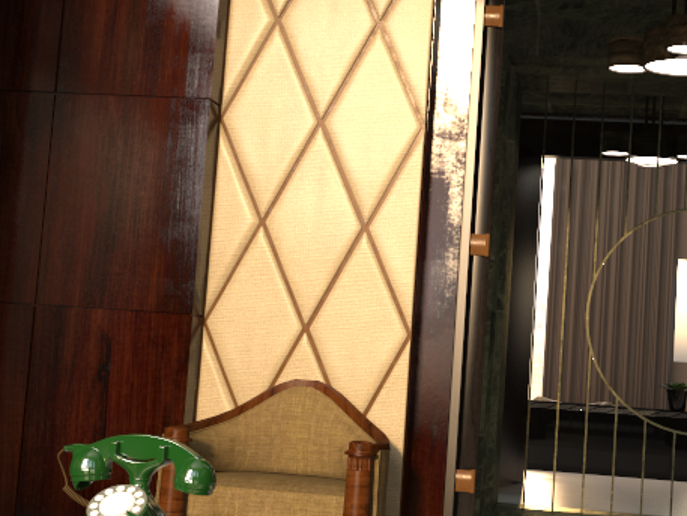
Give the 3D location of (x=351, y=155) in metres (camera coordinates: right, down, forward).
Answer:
(0.02, -0.29, 3.78)

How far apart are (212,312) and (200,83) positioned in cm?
65

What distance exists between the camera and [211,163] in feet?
12.5

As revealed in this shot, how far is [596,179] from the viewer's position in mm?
5554

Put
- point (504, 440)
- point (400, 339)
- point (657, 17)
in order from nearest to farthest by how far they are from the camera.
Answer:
point (400, 339), point (657, 17), point (504, 440)

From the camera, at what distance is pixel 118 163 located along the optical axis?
3801 millimetres

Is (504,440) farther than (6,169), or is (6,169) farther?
(504,440)

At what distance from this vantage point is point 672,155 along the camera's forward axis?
18.1 feet

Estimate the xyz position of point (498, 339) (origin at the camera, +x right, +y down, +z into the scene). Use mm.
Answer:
(627, 328, 5376)

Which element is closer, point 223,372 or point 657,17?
point 223,372

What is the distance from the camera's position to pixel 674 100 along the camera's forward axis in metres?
5.52

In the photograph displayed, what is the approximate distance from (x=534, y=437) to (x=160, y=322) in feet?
7.43

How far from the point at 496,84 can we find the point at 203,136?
34.3 inches

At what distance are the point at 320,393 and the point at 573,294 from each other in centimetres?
216

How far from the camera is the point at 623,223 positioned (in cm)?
552

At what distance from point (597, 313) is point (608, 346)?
143mm

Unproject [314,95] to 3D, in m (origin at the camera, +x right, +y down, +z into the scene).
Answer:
(-0.08, -0.47, 3.81)

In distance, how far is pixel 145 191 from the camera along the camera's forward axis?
378 centimetres

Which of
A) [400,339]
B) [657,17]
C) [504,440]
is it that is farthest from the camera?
[504,440]

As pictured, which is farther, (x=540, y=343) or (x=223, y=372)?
(x=540, y=343)

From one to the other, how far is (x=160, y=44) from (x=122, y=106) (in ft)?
0.67

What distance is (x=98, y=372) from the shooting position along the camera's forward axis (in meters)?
3.77

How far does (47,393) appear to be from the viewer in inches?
149
